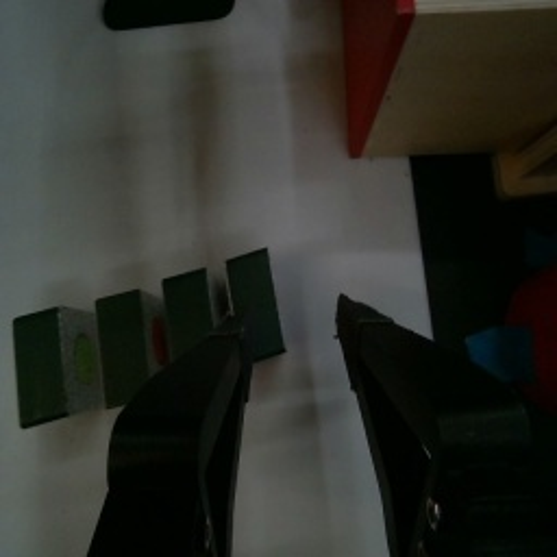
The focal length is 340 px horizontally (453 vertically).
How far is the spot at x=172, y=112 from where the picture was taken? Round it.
I'd estimate 19 cm.
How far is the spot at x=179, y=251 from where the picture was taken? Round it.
I'd estimate 19 cm.
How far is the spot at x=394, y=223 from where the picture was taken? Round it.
I'd estimate 19 cm.
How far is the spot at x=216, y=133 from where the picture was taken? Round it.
I'd estimate 19 cm.
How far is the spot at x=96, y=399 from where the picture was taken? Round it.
I'd estimate 17 cm.
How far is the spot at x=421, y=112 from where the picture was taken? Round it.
I'd estimate 16 cm.
